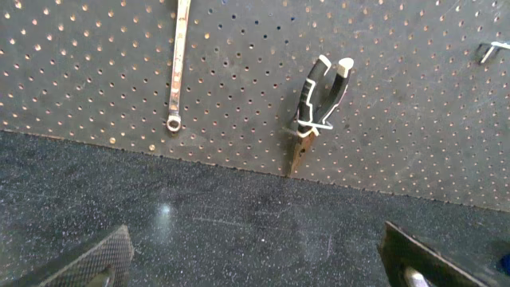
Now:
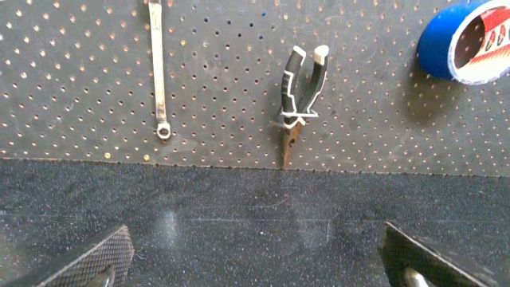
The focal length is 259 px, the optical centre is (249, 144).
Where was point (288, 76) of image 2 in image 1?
[309, 85]
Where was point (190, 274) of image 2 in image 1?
[187, 275]
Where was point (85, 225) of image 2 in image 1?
[84, 210]
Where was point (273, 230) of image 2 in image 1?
[274, 239]
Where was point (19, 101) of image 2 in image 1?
[29, 74]
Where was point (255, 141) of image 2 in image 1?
[264, 145]
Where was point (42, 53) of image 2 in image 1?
[60, 28]
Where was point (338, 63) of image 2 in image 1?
[359, 78]
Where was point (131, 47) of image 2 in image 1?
[153, 34]
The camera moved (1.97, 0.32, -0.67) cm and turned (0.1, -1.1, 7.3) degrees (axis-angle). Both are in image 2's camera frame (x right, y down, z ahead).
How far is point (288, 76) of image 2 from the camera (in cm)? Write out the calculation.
Match in image 1: (309, 85)
Lens distortion: small
Without the rotation = (309, 85) rotated by (-0.1, 1.1, -7.3) degrees = (306, 78)
Parallax in x = 306 − 288 = 18 px
Pixels from centre = 306 − 249 = 57 px
Depth = (focal length × move right − pixels from centre × move ahead) / parallax = (259 × 1.97 − 57 × (-0.67)) / 18 = (510.23 − (-38.19)) / 18 = 548.42 / 18 = 30.5 cm
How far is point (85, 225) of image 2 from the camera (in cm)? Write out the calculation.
Match in image 1: (84, 210)
Lens distortion: small
Without the rotation = (84, 210) rotated by (-0.1, 1.1, -7.3) degrees = (100, 230)
Parallax in x = 100 − 85 = 15 px
Pixels from centre = 100 − 249 = -149 px
Depth = (focal length × move right − pixels from centre × move ahead) / parallax = (259 × 1.97 − (-149) × (-0.67)) / 15 = (510.23 − 99.83) / 15 = 410.4 / 15 = 27.4 cm
